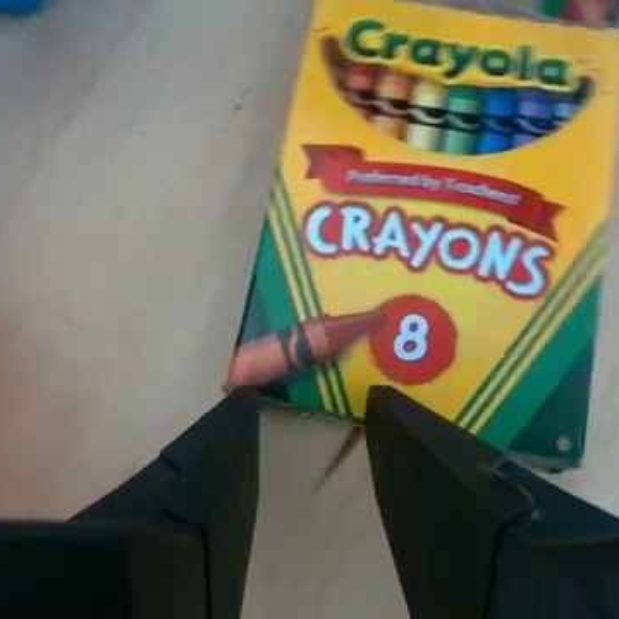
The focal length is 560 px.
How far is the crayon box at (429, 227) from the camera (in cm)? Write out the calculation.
Physical size ≈ 6.9 cm
Opposite edges: (269, 206), (605, 251)
Apparent size = √((605 − 269)² + (251 − 206)²) = 339 px
Distance from the camera = focal length × physical size / apparent size = 560 × 6.9 / 339 = 11.4 cm
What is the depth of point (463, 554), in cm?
6.7
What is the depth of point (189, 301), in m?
0.13
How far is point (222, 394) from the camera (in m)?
0.12
